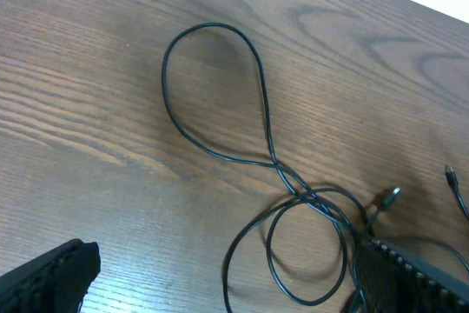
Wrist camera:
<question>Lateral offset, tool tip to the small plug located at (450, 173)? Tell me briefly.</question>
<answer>Something like 303 millimetres right.</answer>
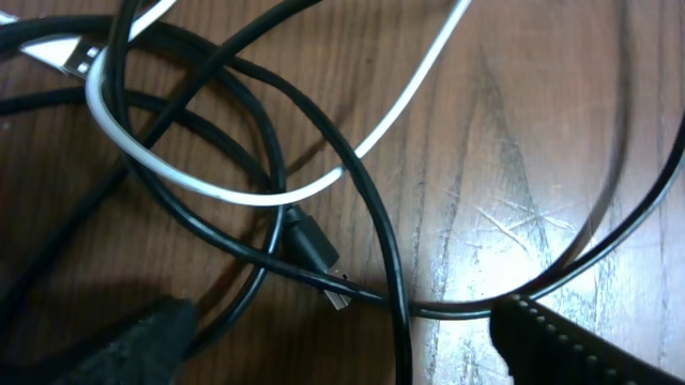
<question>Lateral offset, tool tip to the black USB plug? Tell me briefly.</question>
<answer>Something like 10 millimetres left.</answer>
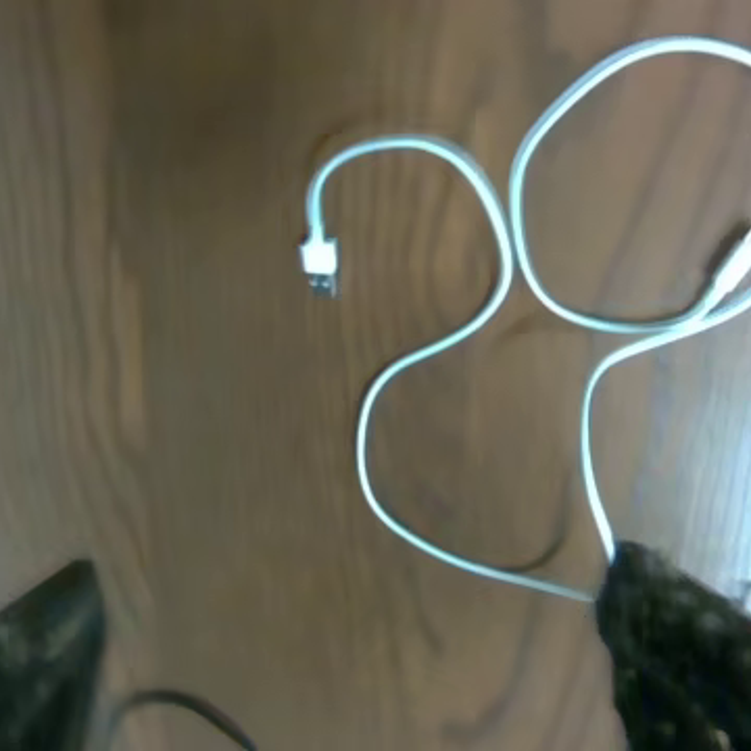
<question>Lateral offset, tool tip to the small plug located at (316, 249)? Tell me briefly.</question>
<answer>Something like 11 millimetres left.</answer>
